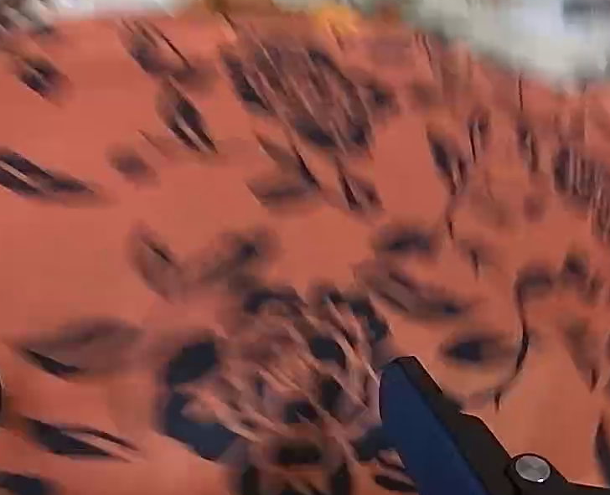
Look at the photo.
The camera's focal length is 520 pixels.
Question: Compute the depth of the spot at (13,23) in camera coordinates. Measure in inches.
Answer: 8.5 inches or so.

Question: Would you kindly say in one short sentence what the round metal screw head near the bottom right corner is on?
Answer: The screw head is on the black part of the gripper.

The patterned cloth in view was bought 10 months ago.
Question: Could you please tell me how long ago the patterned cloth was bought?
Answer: 10 months ago

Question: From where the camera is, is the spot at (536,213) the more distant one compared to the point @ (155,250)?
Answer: Yes

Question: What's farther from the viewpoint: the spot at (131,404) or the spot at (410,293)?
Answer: The spot at (410,293) lies farther out.

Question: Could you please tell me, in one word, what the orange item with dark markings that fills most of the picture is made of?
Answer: Fabric

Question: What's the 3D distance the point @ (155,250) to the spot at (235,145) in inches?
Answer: Straight line: 2.1 inches.

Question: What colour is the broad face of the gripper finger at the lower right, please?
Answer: The broad face of the gripper finger is dark blue.

